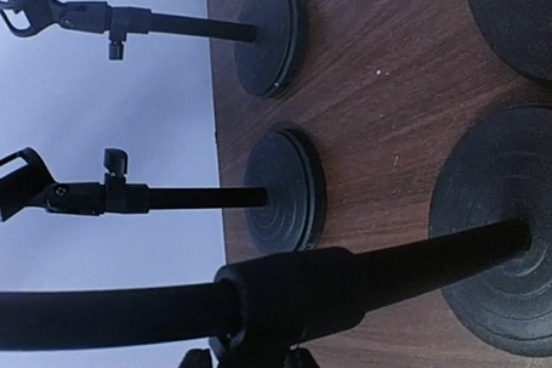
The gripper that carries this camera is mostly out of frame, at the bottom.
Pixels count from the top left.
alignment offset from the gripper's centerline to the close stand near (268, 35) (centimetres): 2.1 right and 3.5 up
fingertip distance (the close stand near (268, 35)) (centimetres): 28.9
